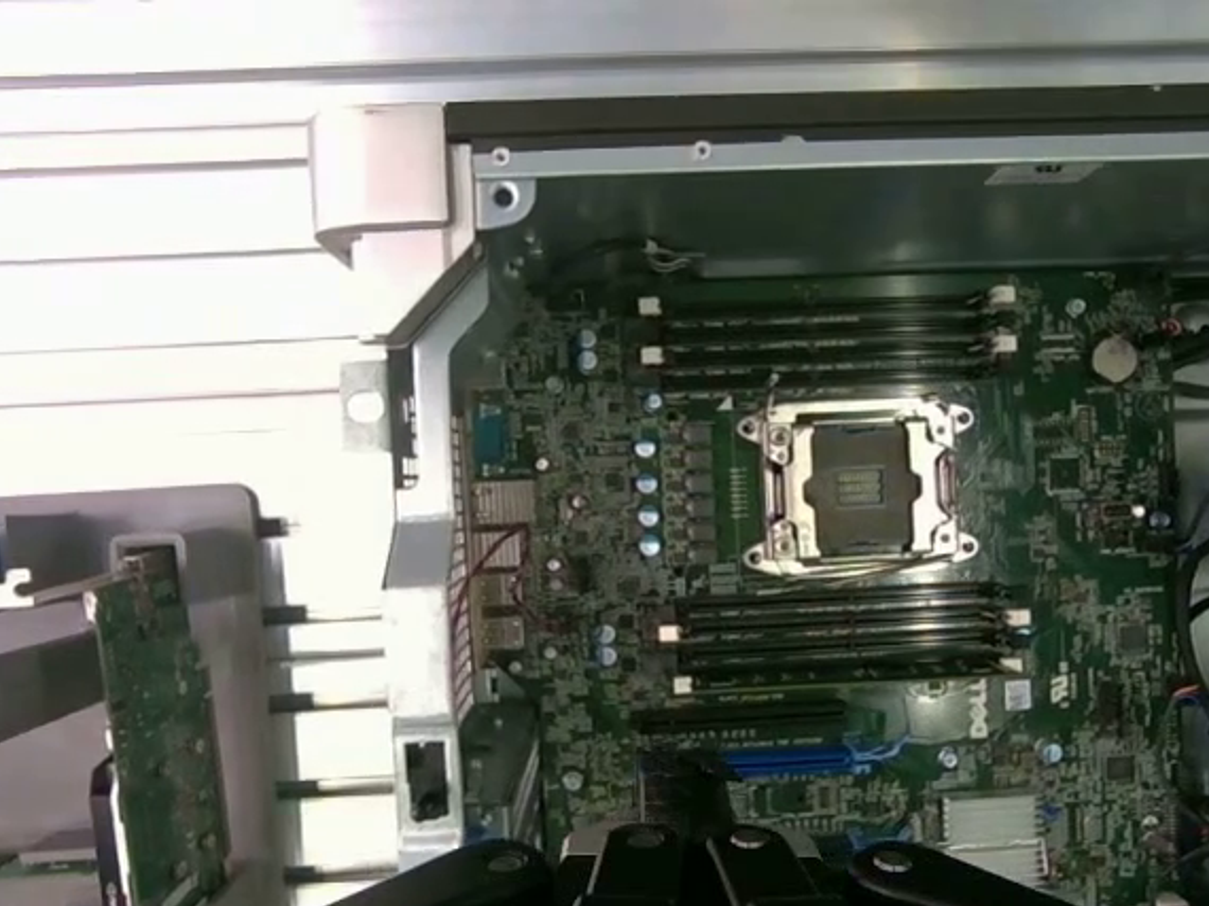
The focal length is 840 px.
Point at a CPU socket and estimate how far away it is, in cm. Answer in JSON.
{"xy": [860, 478], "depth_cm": 35.7}
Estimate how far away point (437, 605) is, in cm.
20.7
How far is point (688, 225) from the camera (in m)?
0.268
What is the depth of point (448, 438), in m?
0.221
